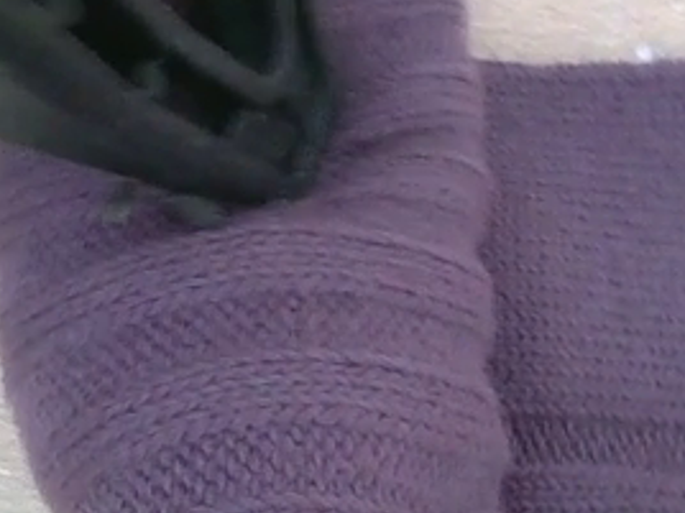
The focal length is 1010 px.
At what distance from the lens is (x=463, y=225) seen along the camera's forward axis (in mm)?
102

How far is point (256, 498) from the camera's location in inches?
3.03

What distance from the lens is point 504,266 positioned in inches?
4.92

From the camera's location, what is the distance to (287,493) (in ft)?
0.255

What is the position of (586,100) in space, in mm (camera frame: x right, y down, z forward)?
(32, -20, 136)

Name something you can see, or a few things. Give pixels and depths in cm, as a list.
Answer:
- purple roll (251,407): 8.1 cm

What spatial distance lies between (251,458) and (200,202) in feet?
0.081

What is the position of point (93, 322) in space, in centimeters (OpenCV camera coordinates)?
(-2.2, 0.6, 8.6)

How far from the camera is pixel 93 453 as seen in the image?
81 mm

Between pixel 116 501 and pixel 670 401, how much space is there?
7.1 cm

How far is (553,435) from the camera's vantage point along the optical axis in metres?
0.119

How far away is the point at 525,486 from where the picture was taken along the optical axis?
4.57 inches

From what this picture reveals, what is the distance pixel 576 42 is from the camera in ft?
0.460

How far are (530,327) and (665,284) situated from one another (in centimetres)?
1.8
